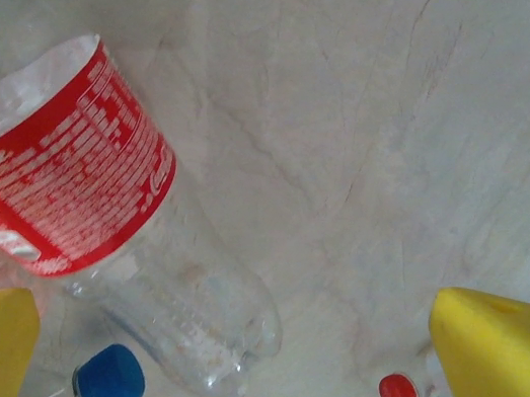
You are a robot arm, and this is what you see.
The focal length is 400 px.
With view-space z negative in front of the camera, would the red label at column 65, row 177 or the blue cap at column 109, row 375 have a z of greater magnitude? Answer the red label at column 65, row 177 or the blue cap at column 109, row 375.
the blue cap
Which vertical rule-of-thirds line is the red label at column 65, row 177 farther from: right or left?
right
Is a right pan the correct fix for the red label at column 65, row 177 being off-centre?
no
